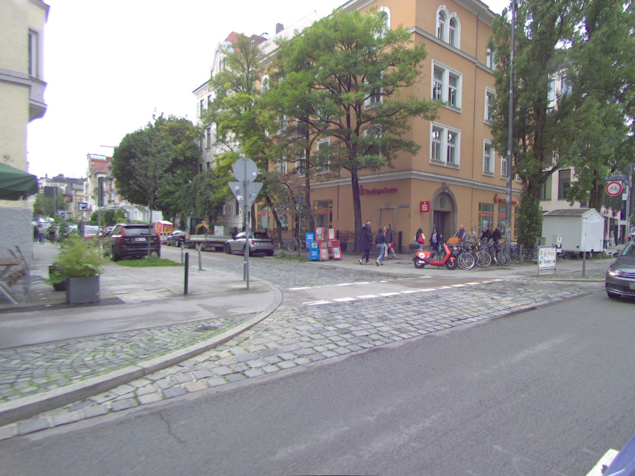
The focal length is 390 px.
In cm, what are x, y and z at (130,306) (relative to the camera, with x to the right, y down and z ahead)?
(-331, 116, 717)

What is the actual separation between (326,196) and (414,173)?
8.66m

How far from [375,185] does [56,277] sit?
20822 millimetres

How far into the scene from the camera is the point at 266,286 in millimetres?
9895

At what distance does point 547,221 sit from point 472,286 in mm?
17964

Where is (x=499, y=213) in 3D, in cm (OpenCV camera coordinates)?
(1422, -186, 3016)

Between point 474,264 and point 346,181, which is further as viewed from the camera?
point 346,181

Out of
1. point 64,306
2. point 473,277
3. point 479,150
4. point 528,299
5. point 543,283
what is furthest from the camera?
point 479,150

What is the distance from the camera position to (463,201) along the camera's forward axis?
1056 inches

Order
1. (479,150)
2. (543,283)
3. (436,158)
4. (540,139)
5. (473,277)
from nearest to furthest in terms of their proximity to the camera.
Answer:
(543,283)
(473,277)
(540,139)
(436,158)
(479,150)

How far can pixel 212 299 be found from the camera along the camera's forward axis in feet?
26.1

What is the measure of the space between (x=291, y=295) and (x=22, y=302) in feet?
16.1

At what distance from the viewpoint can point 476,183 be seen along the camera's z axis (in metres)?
27.9

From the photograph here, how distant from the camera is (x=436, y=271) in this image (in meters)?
14.3

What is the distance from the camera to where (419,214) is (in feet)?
78.6

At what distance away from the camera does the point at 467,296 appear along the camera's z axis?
29.1ft

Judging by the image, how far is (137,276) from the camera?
11540 millimetres

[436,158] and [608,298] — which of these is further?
[436,158]

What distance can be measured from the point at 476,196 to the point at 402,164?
7550 millimetres

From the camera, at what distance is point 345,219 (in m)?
28.4

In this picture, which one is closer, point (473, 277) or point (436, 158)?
point (473, 277)

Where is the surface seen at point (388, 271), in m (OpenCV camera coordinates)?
(2.63, 1.17, 14.37)

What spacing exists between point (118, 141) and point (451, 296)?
45620 millimetres
